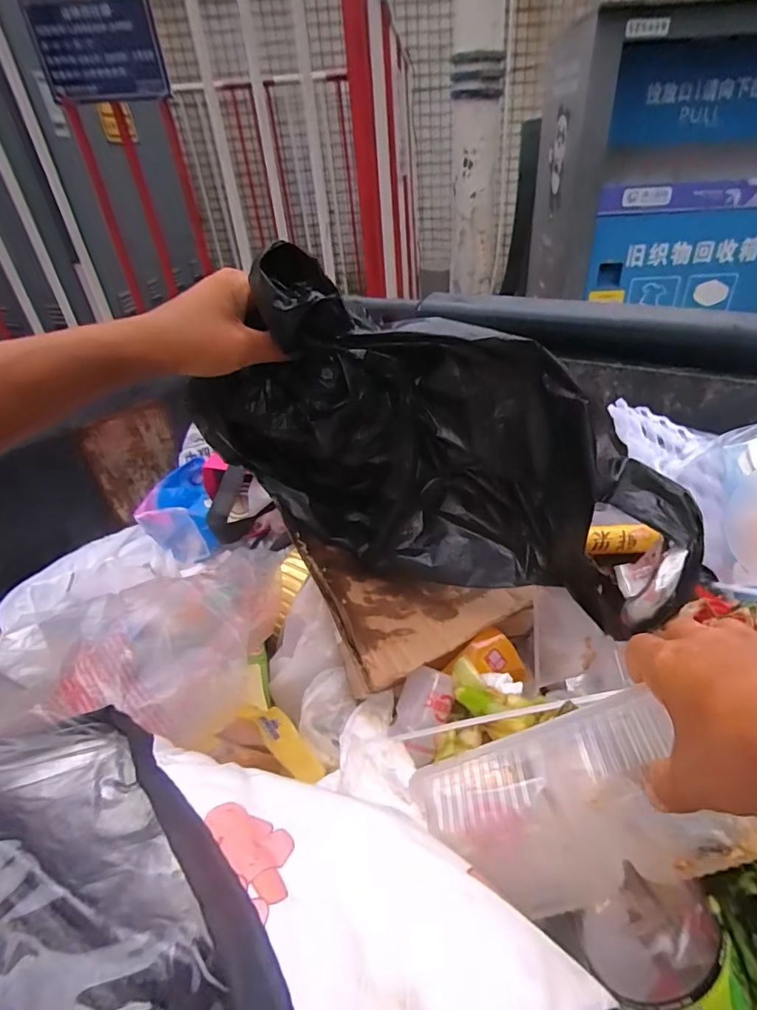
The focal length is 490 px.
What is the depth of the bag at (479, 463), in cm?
36.2
